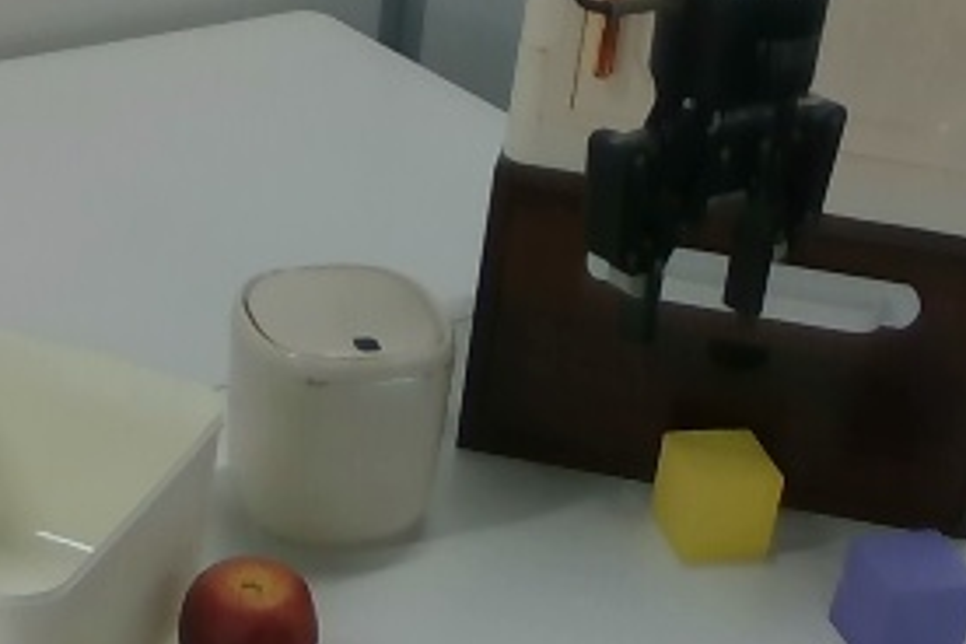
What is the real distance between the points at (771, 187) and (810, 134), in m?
0.037
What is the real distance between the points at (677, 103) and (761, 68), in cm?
4.0
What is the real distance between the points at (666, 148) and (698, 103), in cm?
2.4
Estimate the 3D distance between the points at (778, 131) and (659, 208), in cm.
6.7
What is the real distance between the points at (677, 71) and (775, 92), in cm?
4.4
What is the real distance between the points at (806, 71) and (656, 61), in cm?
6.6
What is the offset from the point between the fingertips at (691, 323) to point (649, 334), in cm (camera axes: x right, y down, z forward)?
-2.4, 0.8, -3.0
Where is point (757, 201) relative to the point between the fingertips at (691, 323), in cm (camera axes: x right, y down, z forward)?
2.8, -5.5, -2.4
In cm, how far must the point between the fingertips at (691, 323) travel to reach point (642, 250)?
6.7
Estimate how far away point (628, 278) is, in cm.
98.9
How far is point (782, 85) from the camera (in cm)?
93.0
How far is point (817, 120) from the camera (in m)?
1.003
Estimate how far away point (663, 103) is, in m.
0.949
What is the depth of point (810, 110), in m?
0.997
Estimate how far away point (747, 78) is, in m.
0.925
